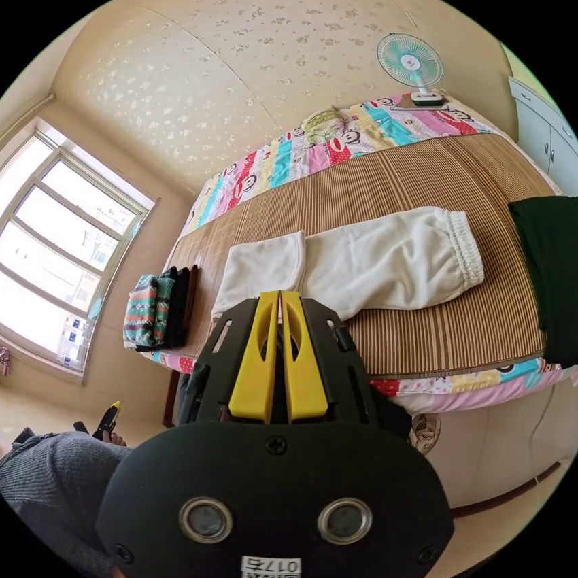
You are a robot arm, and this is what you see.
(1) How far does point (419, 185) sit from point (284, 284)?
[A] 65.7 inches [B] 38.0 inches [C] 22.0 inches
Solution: C
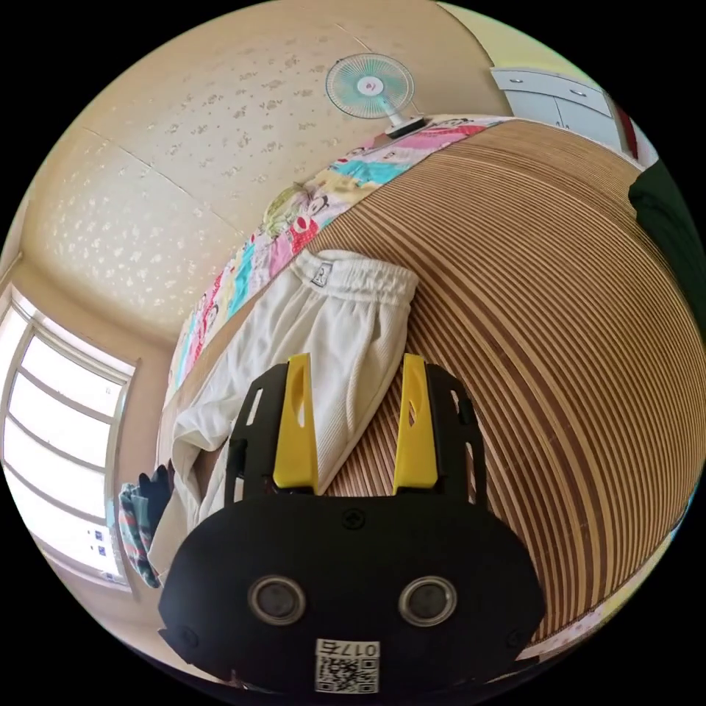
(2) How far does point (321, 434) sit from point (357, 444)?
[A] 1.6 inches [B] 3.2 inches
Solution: A
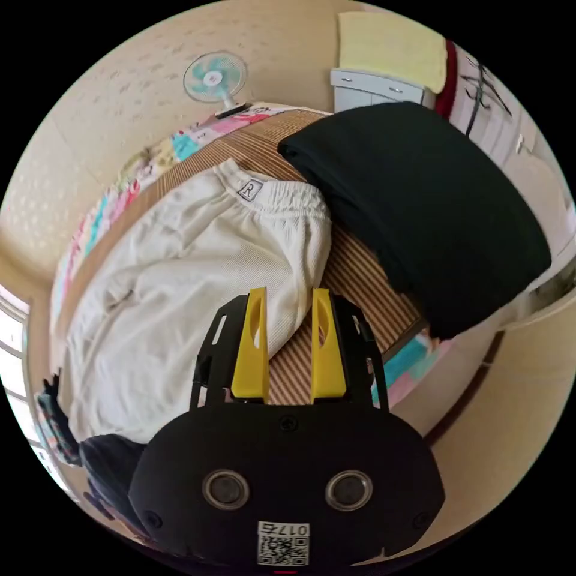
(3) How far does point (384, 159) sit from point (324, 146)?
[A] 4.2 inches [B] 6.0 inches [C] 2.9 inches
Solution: C
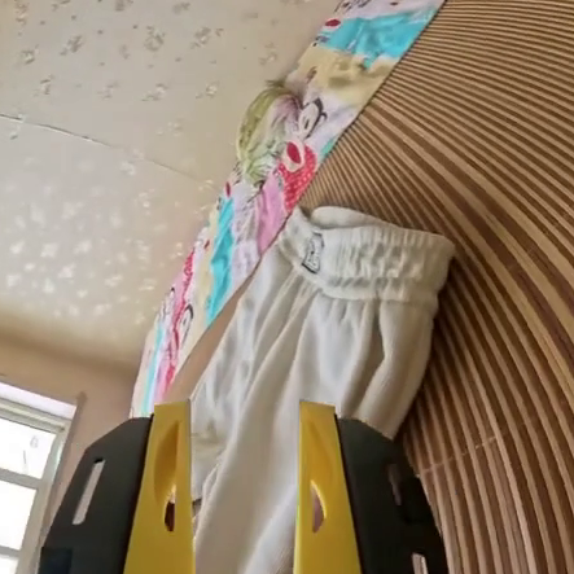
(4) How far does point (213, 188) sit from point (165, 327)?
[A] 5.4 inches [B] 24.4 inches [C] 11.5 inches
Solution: B
